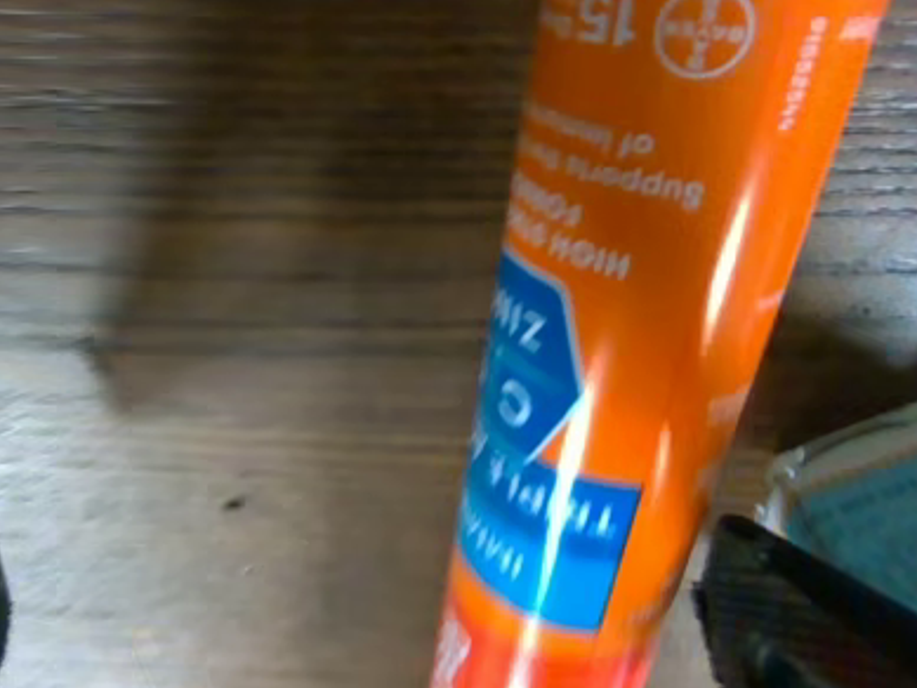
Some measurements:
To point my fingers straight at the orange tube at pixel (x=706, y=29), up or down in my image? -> up
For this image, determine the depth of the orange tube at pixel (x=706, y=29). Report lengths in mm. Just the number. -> 56
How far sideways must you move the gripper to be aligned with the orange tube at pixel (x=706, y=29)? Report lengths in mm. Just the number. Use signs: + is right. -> 26
